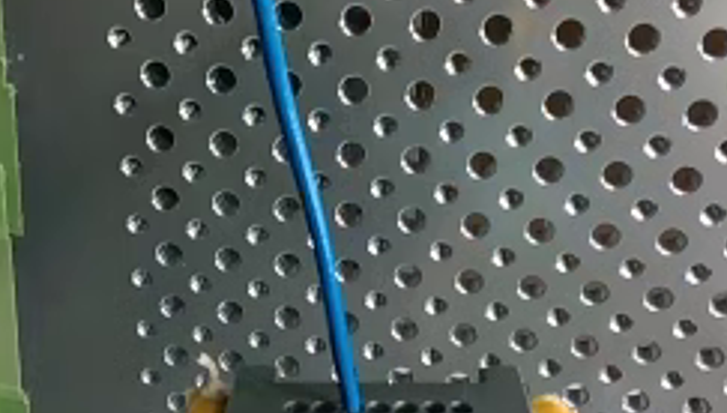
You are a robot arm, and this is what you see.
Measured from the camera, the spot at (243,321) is 30.6 centimeters away.
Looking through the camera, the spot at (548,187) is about 27.5 centimeters away.
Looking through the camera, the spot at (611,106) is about 26.3 centimeters away.
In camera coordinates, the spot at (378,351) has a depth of 30.9 centimeters.
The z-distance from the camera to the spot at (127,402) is 32.6 centimeters.
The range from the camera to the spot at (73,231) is 30.1 centimeters.
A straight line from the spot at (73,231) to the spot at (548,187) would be 15.6 centimeters long.
